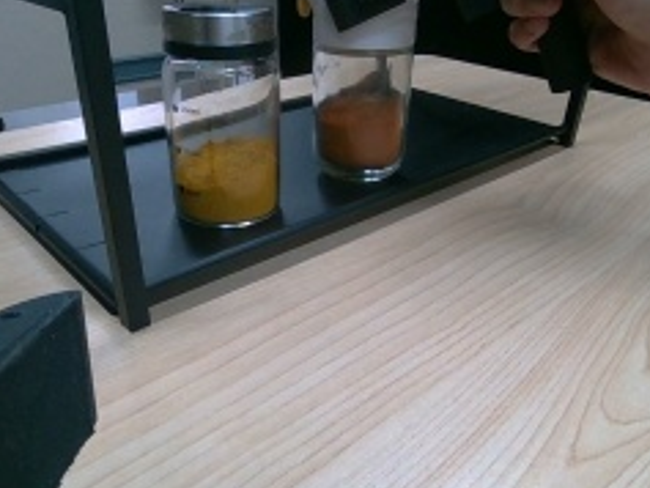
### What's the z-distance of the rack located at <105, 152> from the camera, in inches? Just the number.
9.0

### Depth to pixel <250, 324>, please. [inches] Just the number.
10.9

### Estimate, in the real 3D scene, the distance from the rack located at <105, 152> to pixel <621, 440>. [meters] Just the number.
0.225

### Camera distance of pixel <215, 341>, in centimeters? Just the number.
26.4

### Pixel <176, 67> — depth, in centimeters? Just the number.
30.7

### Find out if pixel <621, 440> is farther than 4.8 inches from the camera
yes

